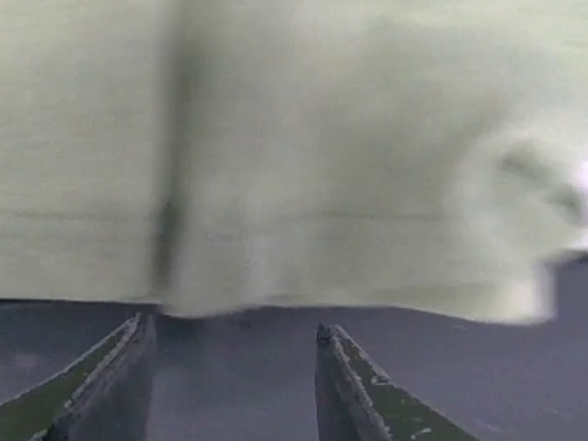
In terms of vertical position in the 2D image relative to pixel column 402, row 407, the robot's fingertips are further up.
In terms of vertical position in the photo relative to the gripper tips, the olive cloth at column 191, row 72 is further up.
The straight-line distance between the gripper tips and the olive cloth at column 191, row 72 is 0.07 m.
